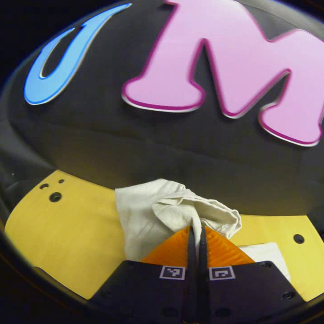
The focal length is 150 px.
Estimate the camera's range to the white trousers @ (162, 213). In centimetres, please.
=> Around 14.8 cm
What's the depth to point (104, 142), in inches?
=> Around 10.5 in
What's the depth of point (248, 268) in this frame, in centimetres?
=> Around 4.9 cm
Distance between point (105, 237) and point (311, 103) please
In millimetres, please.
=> Around 519 mm
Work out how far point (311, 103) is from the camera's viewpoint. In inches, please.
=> Around 4.2 in
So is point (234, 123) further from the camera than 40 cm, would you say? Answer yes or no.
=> No
